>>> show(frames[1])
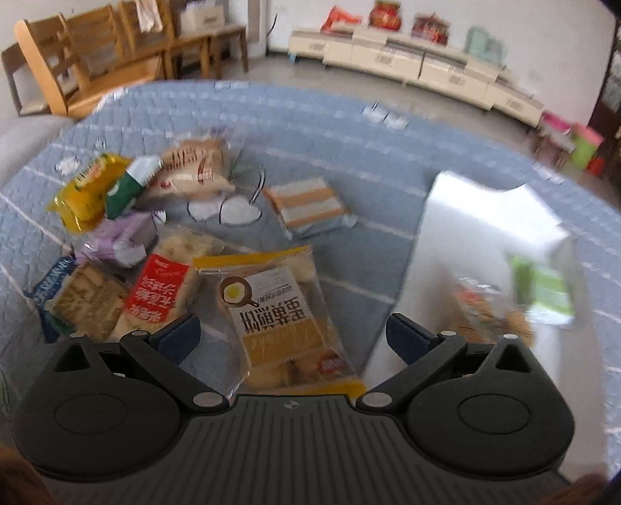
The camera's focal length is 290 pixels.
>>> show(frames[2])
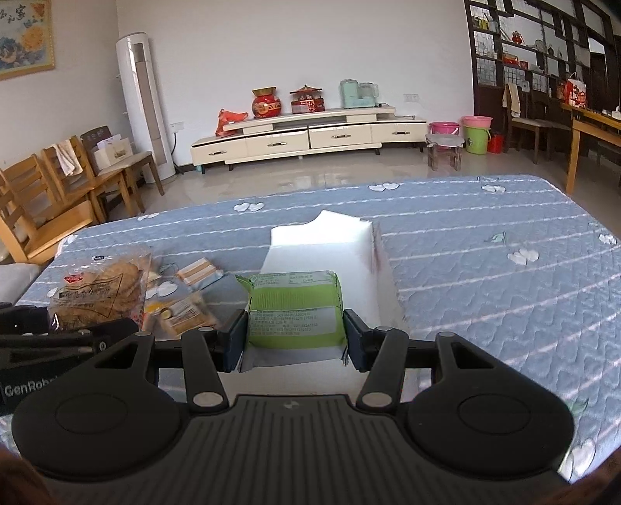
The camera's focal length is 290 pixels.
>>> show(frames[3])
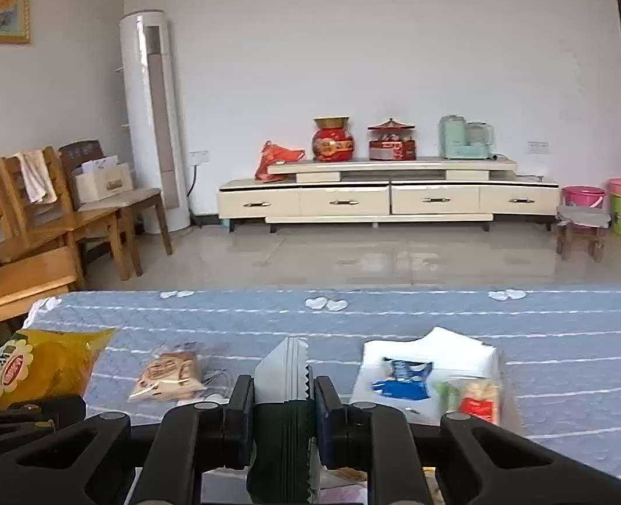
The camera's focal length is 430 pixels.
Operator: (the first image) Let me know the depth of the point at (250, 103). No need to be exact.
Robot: about 15 inches
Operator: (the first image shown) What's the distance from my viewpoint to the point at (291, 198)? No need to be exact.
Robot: about 9 inches
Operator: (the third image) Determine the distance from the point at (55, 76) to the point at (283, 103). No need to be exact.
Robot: about 62 inches
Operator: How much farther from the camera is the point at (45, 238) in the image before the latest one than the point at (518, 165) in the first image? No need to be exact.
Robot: 25 inches
